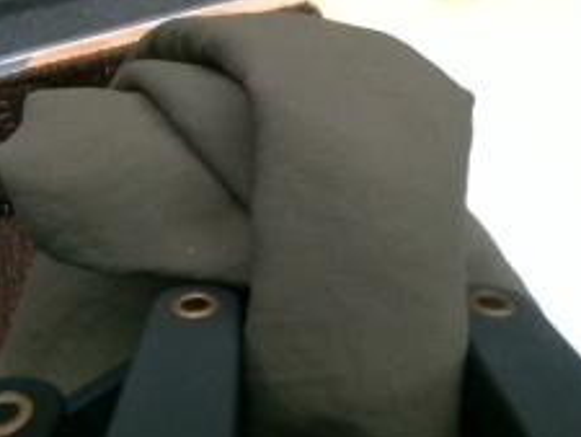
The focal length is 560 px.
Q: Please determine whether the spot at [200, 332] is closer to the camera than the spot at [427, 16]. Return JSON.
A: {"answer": true}
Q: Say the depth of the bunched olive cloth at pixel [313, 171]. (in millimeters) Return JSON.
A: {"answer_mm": 75}
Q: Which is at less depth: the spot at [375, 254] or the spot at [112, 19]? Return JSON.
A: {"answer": "spot at [375, 254]"}
